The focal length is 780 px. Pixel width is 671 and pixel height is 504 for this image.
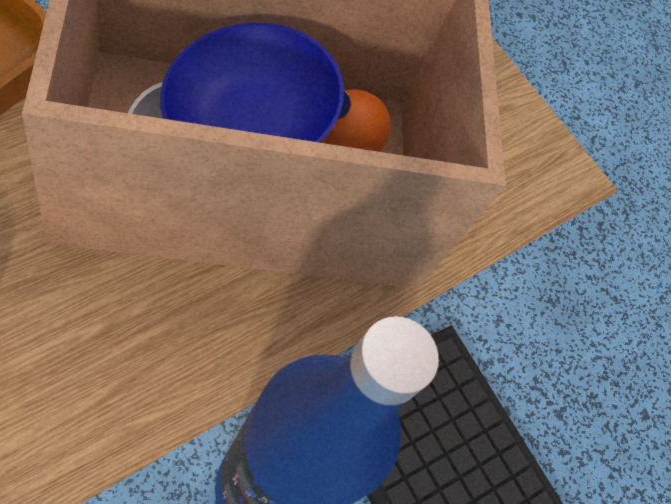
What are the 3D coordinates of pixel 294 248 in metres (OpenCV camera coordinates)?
(-0.032, -0.003, 0.593)

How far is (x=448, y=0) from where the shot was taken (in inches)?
24.39

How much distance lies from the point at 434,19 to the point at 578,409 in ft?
1.111

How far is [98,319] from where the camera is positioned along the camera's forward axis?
1.894 ft

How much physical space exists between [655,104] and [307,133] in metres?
0.426

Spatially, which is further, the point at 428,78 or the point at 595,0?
the point at 595,0

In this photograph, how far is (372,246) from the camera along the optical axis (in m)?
0.588

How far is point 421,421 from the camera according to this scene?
0.588 meters

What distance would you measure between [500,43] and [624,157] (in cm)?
16.9

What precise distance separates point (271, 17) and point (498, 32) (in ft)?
0.931

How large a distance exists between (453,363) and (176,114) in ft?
0.944

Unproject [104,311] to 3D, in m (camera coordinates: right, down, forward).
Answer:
(-0.174, 0.045, 0.581)

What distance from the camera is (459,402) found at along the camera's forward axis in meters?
0.602

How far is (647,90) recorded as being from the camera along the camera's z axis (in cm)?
82.7

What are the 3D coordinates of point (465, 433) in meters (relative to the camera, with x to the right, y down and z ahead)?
(0.098, 0.137, 0.592)

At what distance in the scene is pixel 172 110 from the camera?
58.5 centimetres

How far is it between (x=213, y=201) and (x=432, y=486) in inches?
10.18

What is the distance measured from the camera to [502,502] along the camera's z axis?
0.578 metres

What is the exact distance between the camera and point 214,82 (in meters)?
0.616
